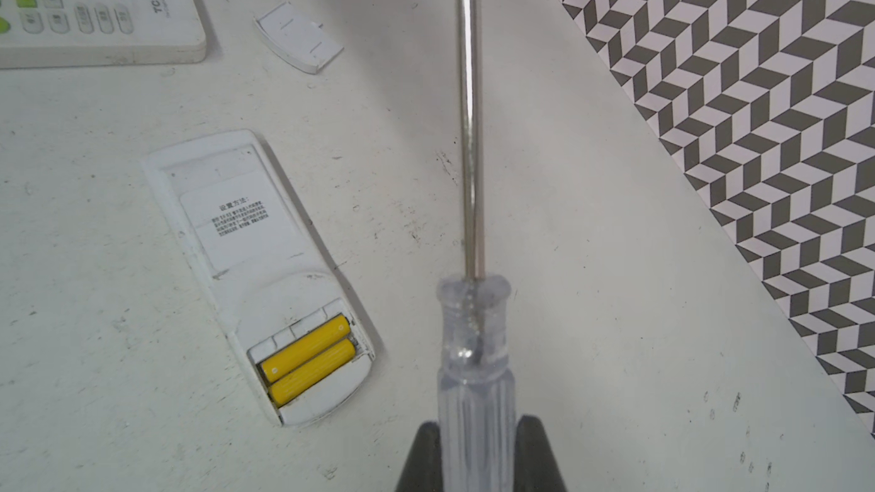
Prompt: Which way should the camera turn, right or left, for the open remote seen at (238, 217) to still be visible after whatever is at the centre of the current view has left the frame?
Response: left

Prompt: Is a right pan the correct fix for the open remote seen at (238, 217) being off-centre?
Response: no

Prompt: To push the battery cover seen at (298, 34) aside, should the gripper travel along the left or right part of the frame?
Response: left

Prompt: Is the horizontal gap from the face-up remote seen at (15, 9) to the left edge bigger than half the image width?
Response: no

